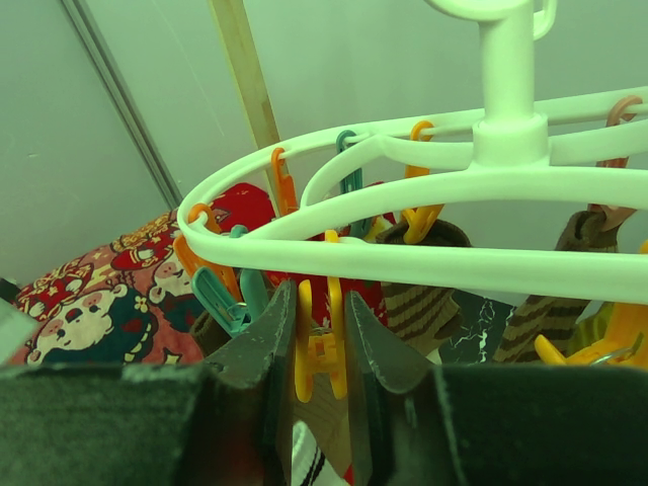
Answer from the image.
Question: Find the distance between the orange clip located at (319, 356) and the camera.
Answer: 140 mm.

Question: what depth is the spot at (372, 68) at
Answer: Depth: 488 mm.

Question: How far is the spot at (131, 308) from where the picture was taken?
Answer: That's 541 mm.

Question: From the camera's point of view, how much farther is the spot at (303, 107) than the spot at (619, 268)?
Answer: 487 mm.

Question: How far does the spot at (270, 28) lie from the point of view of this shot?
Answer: It's 520 mm away.

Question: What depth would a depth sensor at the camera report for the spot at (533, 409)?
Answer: The camera is 31 mm from the spot at (533, 409).

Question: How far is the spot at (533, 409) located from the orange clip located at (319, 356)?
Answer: roughly 113 mm

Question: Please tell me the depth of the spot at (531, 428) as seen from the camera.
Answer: It's 30 mm away.

